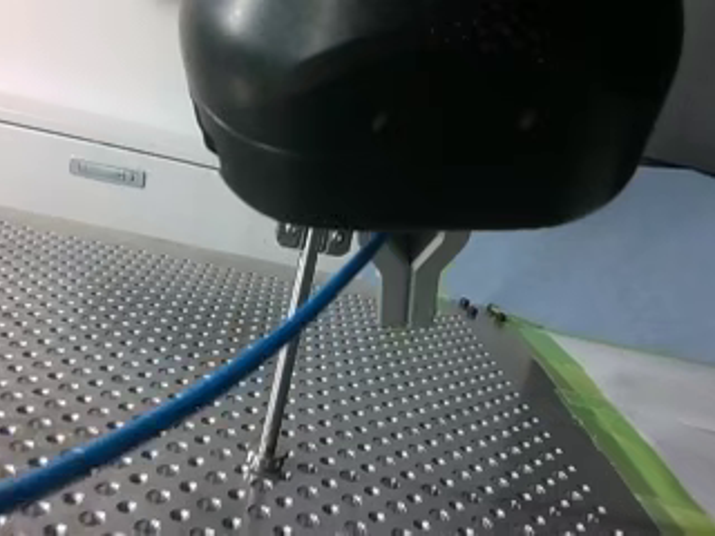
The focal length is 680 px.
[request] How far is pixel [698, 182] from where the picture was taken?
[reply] 1.148m
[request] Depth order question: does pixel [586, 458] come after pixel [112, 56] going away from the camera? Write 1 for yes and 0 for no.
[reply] 0
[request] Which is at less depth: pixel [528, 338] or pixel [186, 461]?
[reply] Pixel [186, 461]
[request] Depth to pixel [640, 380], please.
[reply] 0.595m
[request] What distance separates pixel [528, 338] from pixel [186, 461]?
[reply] 0.415m
